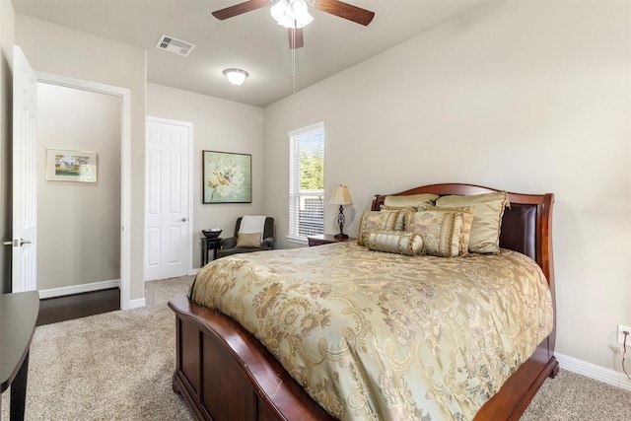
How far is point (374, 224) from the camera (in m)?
2.625
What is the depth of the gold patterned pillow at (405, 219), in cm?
255.1
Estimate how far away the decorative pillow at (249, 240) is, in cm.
460.2
